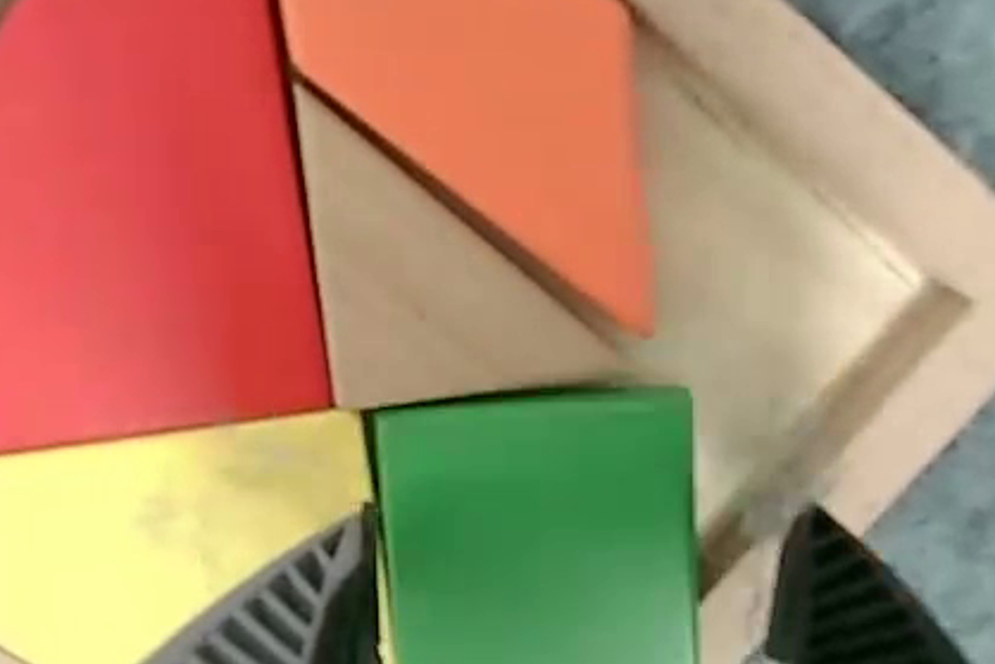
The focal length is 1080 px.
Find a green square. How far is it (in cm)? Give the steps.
Location: (539, 541)
Endpoints: (386, 556), (695, 538)
Size in the image = √((695 − 386)² + (556 − 538)²) = 310 px
Physical size ≈ 3.3 cm
Depth = focal length × physical size ÷ size in the image = 1080 × 3.3 ÷ 310 = 11.5 cm
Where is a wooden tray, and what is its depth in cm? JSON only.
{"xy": [943, 291], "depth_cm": 11.9}
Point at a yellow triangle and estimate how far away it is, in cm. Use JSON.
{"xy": [98, 541], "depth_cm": 12.4}
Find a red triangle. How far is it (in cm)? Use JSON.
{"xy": [74, 229], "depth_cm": 10.7}
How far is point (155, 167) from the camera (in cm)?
10.4
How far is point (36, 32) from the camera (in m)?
0.099
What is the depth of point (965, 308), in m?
0.118
